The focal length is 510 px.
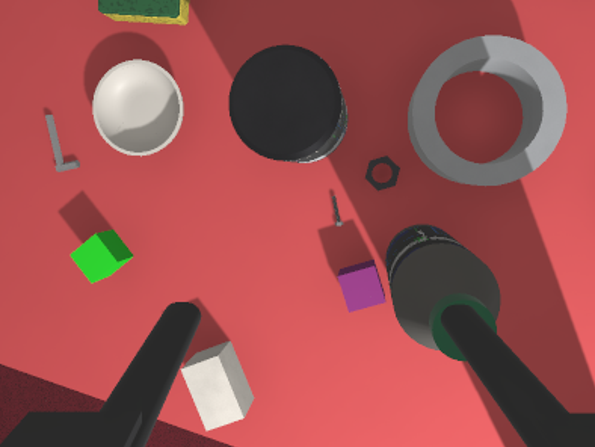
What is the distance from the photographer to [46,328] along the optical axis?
483 millimetres

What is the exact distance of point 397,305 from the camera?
0.30 m

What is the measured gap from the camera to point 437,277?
0.901ft

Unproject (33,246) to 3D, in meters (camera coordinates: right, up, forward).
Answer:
(-0.246, -0.022, 0.476)

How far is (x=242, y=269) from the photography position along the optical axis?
45.0cm

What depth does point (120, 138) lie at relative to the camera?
441 mm

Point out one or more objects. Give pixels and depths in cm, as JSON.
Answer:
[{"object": "bowl", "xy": [138, 107], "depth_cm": 44.4}, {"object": "nut", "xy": [393, 169], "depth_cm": 41.0}, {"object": "bottle", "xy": [437, 281], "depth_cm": 27.2}, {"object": "cube", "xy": [361, 286], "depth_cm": 40.6}, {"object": "block", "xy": [218, 385], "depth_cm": 42.4}, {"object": "can", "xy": [287, 104], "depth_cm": 32.0}]

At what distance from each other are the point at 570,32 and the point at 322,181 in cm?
22.9

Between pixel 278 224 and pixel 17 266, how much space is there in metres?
0.25

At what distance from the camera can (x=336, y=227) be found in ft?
1.43

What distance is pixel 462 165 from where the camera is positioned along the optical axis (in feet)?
1.21

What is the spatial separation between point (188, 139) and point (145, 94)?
0.05 m

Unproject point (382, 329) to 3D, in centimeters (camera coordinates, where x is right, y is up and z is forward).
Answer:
(7.4, -9.2, 43.8)

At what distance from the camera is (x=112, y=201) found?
461 millimetres

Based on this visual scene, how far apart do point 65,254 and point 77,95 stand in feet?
0.48
